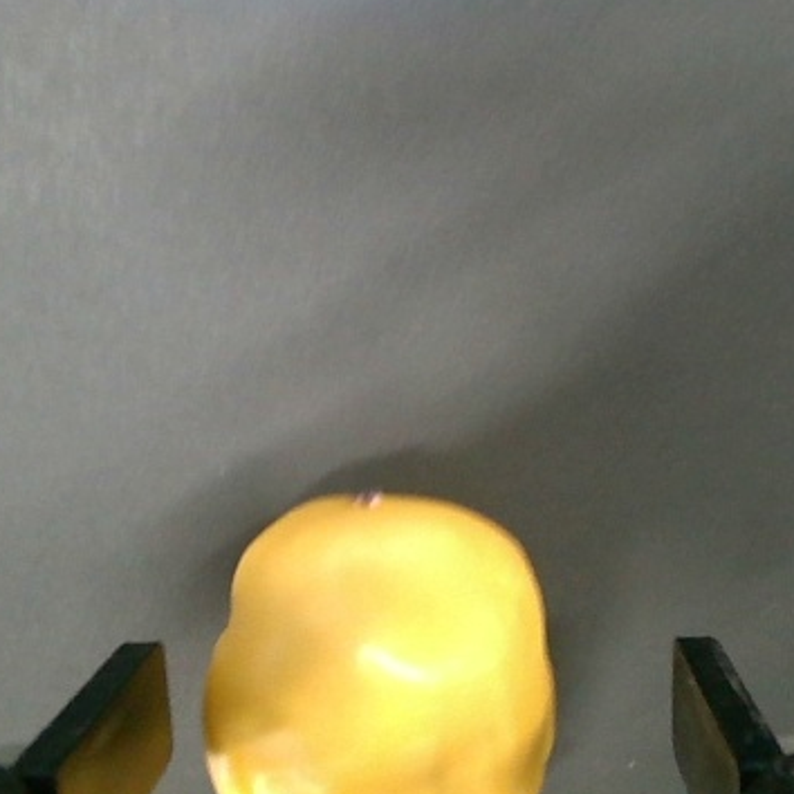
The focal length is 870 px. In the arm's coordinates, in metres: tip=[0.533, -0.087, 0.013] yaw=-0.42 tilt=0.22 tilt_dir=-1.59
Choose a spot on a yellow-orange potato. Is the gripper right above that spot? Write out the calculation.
Yellow-orange potato: at (384, 682)
Going straight down, the gripper lands at: (423, 697)
Error right in the image ≈ -0.005 m
Error up in the image ≈ 0.019 m
Image right, in the arm's axes = (cos(yaw), sin(yaw)) = (cos(-0.42), sin(-0.42)) = (0.913, -0.408)
Image up, in the arm's axes = (-sin(yaw), cos(yaw)) = (0.408, 0.913)
Move = error right * image right + error up * image up = -0.005 * (0.913, -0.408) + 0.019 * (0.408, 0.913) = (0.003, 0.019) m
Goal = tip + move = (0.533, -0.087) + (0.003, 0.019) = (0.536, -0.068) m
Distance to move = sqrt(0.003^2 + 0.019^2) = 0.019 m
Lined up (within 0.02 m)? 0.019 < 0.02, so yes
